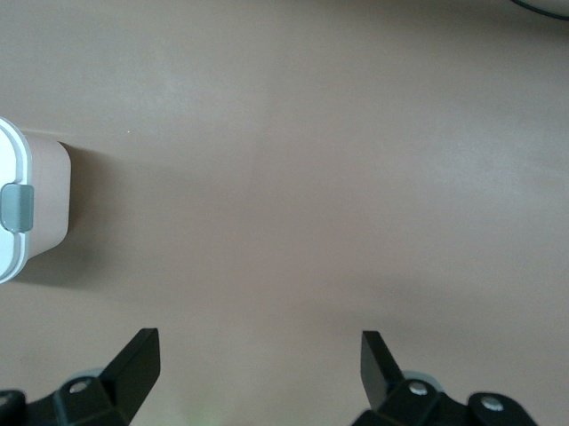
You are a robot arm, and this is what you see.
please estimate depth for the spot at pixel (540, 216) 0.603 metres
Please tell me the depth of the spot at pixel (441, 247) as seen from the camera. 0.612 metres
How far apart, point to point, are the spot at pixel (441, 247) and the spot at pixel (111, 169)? 0.599 metres
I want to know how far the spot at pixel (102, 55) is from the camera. 0.573 metres
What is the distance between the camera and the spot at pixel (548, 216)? 0.603 metres
